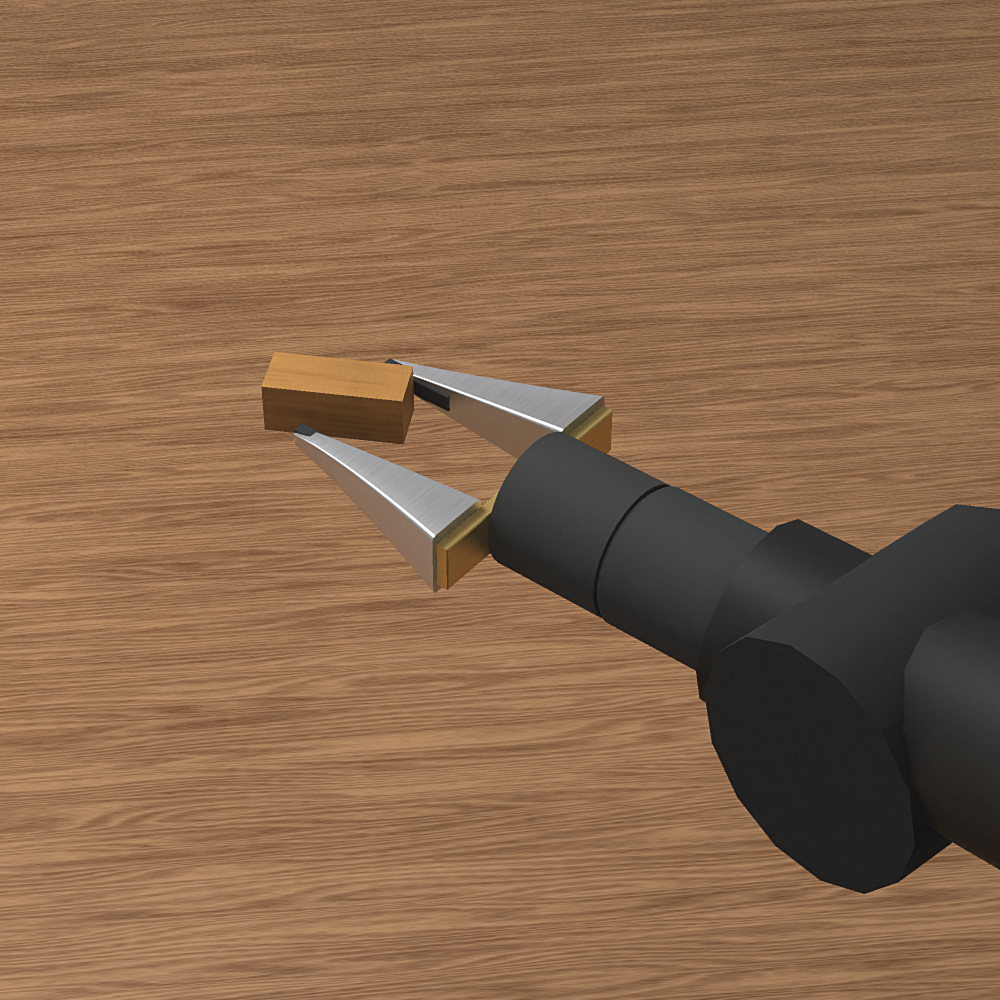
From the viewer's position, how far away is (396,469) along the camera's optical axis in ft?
3.265

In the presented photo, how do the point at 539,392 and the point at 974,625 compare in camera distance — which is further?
the point at 539,392

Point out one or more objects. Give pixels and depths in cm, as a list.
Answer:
- block (338,397): 103.0 cm

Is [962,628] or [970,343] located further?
[970,343]

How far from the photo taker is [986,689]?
0.818 meters

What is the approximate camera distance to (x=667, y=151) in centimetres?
299.6

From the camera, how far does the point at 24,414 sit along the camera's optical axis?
2601 millimetres

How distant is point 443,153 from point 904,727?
7.315 ft

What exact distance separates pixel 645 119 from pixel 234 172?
1.701ft

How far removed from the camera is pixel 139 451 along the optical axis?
2.544m

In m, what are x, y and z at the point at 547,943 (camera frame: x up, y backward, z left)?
(-0.364, -2.003, -0.039)

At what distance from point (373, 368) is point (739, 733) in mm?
242

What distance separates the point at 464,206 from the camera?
290.8cm

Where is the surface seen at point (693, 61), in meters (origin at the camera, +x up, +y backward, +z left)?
(0.570, -3.173, -0.252)

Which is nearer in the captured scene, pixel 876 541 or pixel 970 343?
pixel 876 541

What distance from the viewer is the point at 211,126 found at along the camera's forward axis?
3074 millimetres

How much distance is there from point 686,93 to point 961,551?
2274mm

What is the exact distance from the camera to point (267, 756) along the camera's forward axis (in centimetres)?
218.4
